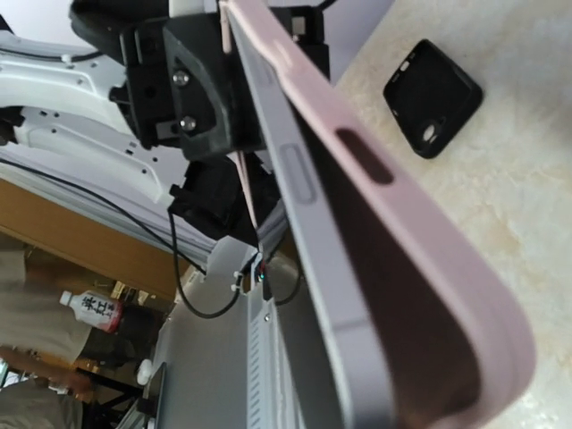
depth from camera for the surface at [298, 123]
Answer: 9.8 cm
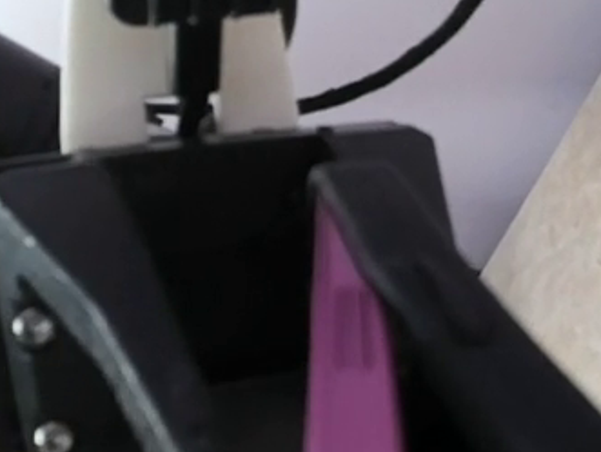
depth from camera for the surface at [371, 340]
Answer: 8.7 cm
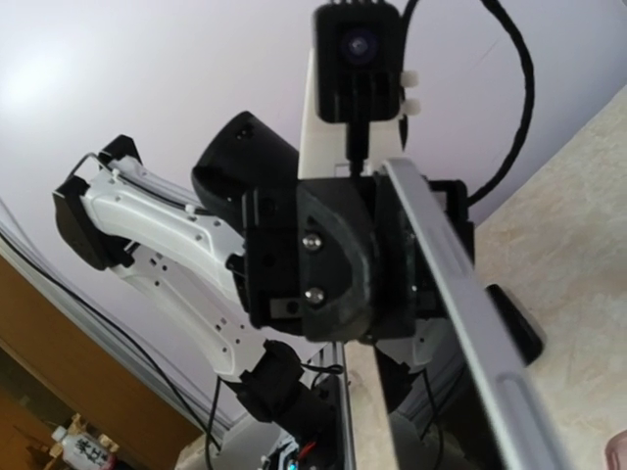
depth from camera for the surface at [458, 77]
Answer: 72.2 cm
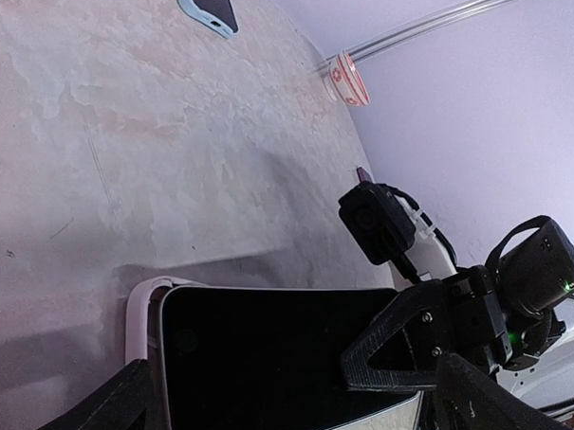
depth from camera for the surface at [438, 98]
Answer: 69.9 cm
